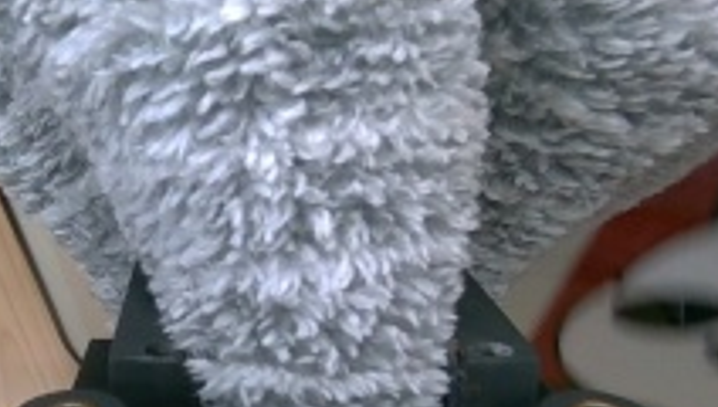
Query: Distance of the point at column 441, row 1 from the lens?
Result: 73 millimeters
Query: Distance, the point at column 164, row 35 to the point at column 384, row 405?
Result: 43 millimeters
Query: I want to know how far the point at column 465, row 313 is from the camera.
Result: 88 millimeters
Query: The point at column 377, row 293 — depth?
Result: 76 millimeters
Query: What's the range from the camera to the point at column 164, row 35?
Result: 69 millimeters
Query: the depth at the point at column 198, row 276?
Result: 74 millimeters
